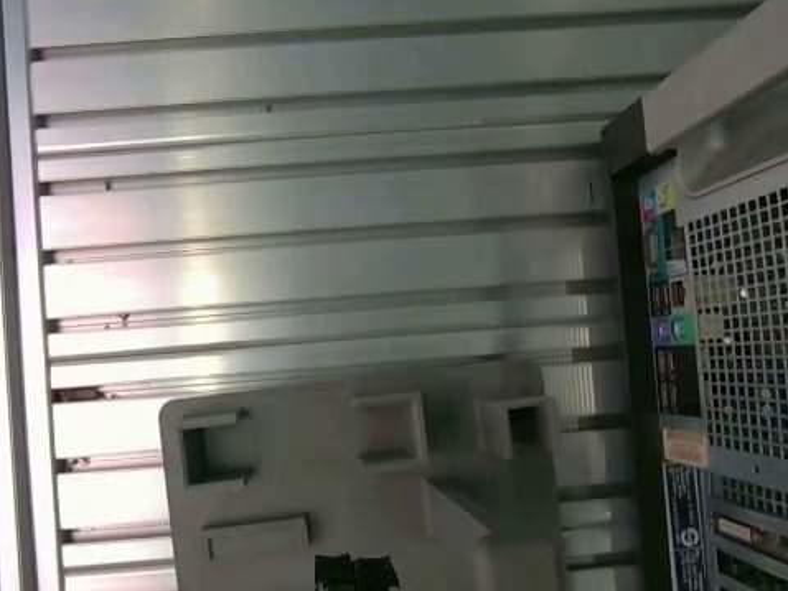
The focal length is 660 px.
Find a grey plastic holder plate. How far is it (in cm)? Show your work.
Position in the image: (371, 443)
Edges: (171, 531), (556, 497)
Apparent span = sqrt((556 - 171)**2 + (531 - 497)**2) = 386 px
True span ~ 21.6 cm
Distance from the camera = focal length * true span / apparent span = 660 * 21.6 / 386 = 36.9 cm
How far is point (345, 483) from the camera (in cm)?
36.3
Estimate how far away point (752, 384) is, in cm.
28.3
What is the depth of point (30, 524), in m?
0.370
